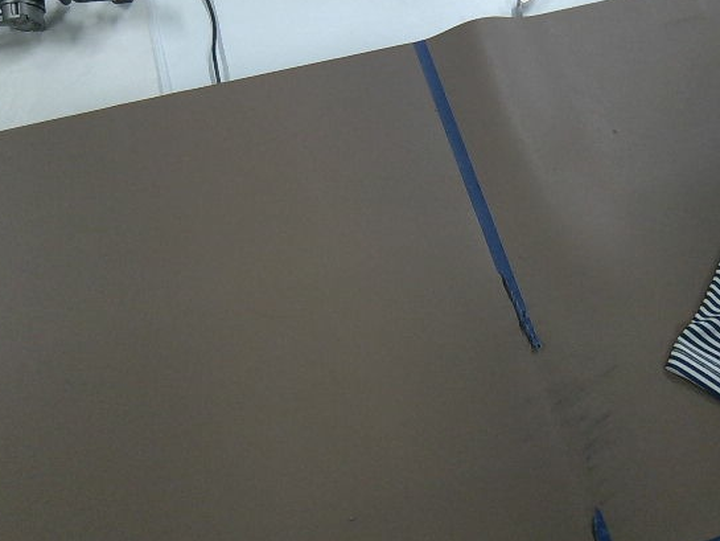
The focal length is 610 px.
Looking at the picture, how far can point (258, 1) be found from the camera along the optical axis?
0.612 meters

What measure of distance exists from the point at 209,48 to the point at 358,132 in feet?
0.743

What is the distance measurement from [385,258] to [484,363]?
0.321 ft

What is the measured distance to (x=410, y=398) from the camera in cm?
39.9

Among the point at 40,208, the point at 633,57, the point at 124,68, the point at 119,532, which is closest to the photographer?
the point at 119,532

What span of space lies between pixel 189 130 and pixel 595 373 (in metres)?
0.334

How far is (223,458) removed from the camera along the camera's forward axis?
0.387 metres

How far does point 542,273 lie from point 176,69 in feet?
1.281

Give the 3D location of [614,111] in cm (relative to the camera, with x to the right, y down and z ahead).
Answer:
(19.7, -12.3, 46.7)

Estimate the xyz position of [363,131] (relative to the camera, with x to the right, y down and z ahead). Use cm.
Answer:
(0.3, -10.4, 45.8)

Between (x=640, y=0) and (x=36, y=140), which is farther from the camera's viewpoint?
(x=640, y=0)

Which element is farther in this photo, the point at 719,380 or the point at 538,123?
the point at 538,123

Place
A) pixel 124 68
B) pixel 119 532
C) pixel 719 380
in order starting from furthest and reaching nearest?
pixel 124 68 > pixel 719 380 > pixel 119 532

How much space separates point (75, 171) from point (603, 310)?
1.259ft

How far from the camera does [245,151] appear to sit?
1.481 feet

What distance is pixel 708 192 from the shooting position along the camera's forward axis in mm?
449

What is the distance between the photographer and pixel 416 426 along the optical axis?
394 mm

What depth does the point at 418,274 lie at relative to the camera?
1.395 ft

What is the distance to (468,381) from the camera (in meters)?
0.403

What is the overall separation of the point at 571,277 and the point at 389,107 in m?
0.184

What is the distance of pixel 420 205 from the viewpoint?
0.441 metres

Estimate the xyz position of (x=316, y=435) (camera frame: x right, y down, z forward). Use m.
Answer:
(-0.027, 0.104, 0.392)

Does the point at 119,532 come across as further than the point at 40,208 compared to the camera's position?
No
